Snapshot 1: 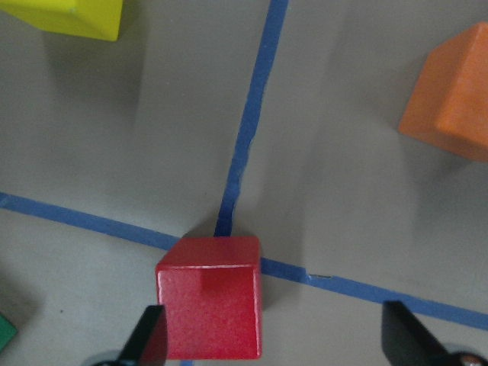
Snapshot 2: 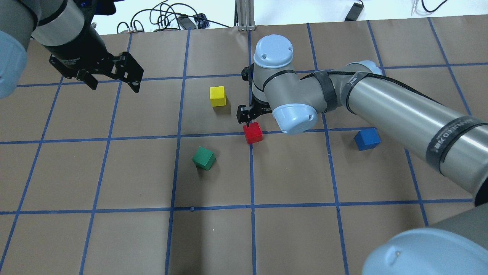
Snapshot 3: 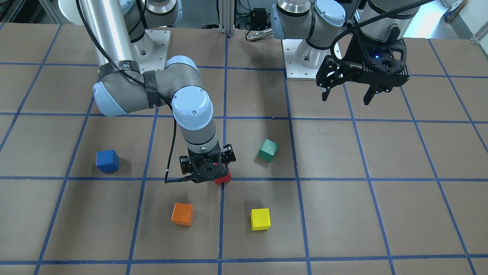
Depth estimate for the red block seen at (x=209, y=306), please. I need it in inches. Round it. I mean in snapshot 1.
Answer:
Looks like 7 in.
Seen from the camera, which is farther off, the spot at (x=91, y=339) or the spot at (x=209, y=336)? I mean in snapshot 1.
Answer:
The spot at (x=91, y=339) is further.
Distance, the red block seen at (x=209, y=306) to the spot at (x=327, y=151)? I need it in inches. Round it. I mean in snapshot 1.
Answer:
Somewhere around 4 in.
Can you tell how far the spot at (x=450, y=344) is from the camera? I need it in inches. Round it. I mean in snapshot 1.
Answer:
8 in from the camera.
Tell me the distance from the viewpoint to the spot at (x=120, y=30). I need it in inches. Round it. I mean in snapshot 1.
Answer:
The spot at (x=120, y=30) sits about 8 in away.
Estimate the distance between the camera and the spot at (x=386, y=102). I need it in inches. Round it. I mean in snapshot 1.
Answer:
8 in.
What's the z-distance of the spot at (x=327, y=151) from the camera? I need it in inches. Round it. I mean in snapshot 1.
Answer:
It's about 8 in away.
